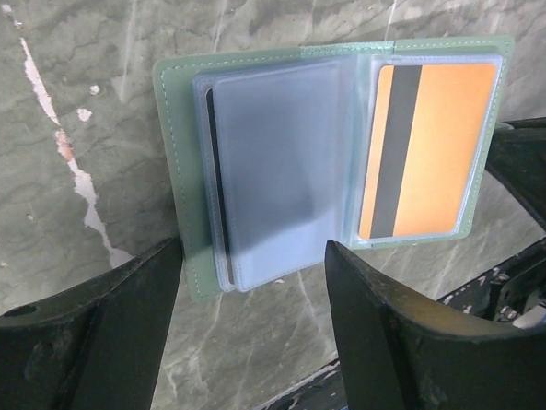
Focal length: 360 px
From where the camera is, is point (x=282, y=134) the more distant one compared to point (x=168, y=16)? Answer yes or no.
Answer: Yes
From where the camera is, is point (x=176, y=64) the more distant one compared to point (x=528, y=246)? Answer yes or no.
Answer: No
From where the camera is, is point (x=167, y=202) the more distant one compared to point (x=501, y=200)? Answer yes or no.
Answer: No
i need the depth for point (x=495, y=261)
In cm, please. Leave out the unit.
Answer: 30.4
